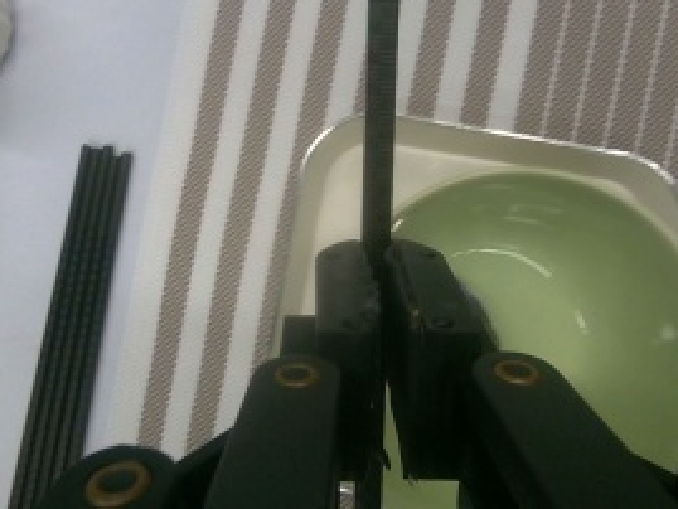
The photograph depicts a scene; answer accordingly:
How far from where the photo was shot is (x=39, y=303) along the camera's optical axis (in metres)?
0.247

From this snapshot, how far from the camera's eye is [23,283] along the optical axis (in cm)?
24.8

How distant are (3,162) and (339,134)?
156mm

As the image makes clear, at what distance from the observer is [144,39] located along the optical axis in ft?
0.793

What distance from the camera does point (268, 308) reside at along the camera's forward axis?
23.9 centimetres

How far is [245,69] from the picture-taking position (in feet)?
0.783

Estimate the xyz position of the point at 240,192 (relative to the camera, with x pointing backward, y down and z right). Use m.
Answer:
(-0.240, -0.027, -0.043)

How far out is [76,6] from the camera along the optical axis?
24.4 centimetres

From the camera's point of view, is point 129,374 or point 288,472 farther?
point 129,374

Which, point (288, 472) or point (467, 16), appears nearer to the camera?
point (288, 472)

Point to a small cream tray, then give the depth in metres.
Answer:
[497,154], 0.229 metres

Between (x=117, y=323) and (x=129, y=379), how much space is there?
26 mm

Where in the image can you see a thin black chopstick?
(379, 97)

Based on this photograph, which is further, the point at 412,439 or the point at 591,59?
the point at 591,59

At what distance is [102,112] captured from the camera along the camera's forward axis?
244 mm

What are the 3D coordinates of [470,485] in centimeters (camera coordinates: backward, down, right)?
(-7.4, 3.1, 1.8)

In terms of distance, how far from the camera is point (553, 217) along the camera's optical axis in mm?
189

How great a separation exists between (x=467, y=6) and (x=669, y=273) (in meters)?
0.135

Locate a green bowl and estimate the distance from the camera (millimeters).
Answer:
[573, 311], 218 millimeters

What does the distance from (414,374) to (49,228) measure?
0.224 metres
